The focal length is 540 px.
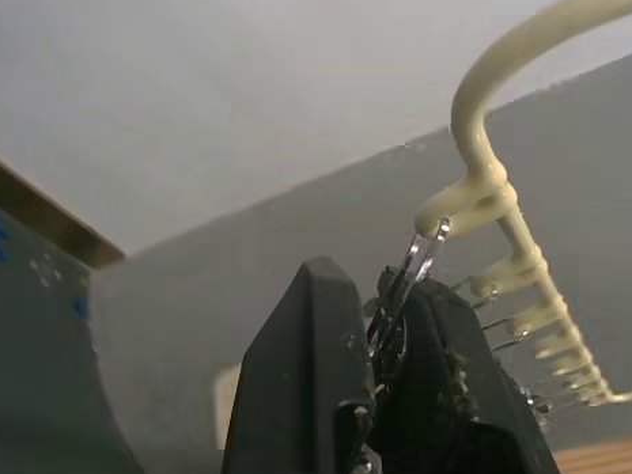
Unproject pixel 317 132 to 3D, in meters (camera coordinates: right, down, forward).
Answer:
(0.002, -0.175, 0.899)

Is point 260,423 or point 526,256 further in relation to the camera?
point 526,256

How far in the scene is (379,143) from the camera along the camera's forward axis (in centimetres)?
93.9

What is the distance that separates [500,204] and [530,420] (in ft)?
0.148

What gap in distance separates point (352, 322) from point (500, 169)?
0.146 ft

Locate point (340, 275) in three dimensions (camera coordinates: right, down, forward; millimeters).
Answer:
(4, 6, 86)

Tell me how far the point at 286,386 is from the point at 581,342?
0.109 meters

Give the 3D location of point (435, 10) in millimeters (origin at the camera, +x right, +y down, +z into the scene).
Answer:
(174, -330, 775)

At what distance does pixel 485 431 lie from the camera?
0.063 meters

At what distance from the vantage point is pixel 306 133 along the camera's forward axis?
0.898 m

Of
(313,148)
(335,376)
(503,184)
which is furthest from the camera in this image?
(313,148)

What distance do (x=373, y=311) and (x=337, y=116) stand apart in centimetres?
82.2

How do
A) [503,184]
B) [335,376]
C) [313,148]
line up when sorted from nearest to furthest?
[335,376], [503,184], [313,148]

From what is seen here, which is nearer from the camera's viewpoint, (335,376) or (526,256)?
(335,376)

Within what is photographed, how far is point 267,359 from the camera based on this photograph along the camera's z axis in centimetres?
7.3

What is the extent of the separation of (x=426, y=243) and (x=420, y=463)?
0.147 ft

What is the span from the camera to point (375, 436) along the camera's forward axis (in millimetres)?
77

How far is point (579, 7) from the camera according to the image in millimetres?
91

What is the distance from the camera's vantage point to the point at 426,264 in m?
0.096

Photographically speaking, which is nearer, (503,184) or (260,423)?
(260,423)

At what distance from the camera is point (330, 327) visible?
0.236 ft

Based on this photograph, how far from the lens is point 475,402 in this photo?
65mm
